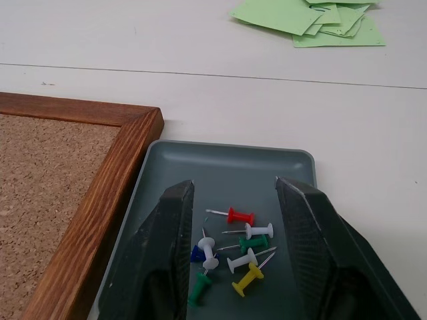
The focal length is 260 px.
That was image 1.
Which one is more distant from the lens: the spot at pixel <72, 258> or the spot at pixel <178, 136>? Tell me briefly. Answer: The spot at pixel <178, 136> is the farther one.
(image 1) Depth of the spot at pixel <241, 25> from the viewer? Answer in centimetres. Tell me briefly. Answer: Close to 26.1 cm.
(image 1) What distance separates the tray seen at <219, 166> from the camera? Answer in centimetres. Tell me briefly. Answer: About 15.9 cm from the camera.
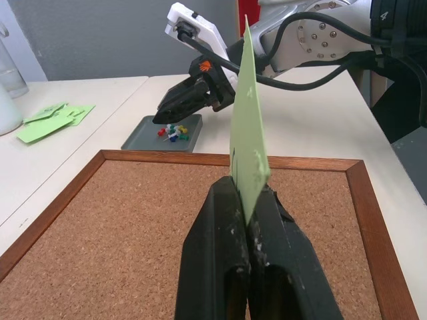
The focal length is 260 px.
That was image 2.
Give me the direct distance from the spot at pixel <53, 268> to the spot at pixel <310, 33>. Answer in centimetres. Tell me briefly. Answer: ~29.5 cm
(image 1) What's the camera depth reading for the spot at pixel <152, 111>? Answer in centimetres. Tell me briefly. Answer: Estimated at 16.7 cm.
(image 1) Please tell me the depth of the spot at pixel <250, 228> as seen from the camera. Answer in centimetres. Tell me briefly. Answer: About 13.6 cm from the camera.
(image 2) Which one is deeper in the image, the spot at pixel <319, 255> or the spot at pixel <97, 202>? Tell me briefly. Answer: The spot at pixel <97, 202>, by depth.
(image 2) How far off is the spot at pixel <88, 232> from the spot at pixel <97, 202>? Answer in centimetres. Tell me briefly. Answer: Roughly 3.7 cm in a straight line.
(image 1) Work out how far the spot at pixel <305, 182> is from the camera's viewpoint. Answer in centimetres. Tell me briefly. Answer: It's 14.6 cm away.
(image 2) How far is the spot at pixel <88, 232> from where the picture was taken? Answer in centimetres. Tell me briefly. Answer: Roughly 22.3 cm from the viewpoint.
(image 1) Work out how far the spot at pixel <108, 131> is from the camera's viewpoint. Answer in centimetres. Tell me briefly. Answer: 16.0 cm or so.
